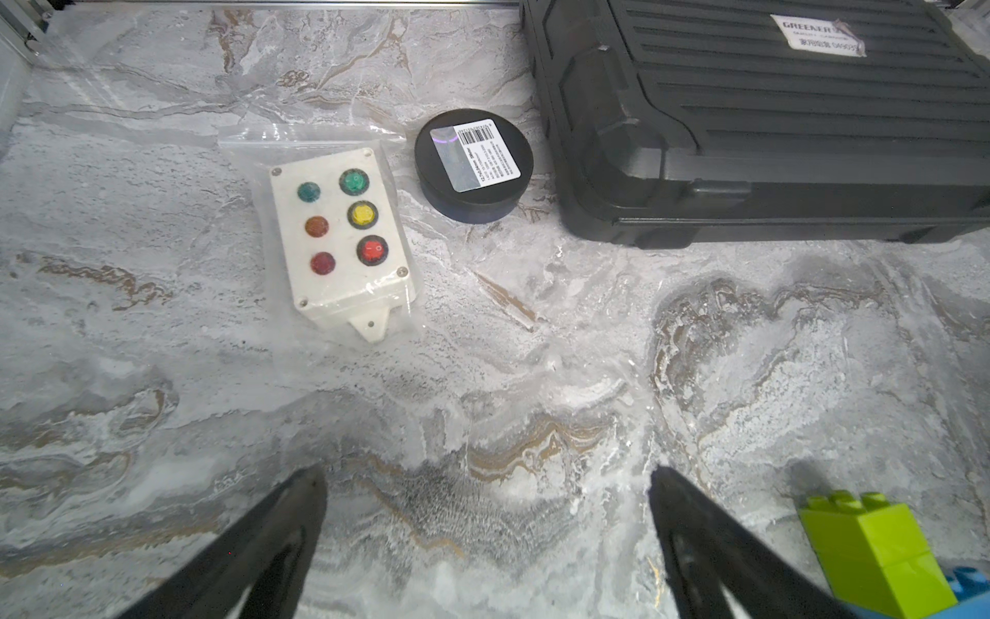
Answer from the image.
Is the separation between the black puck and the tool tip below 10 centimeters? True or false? False
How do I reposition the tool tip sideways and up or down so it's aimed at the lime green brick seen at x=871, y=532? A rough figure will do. Right: 18 centimeters and down: 8 centimeters
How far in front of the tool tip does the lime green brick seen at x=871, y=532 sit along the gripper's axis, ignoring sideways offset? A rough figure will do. 4 centimeters
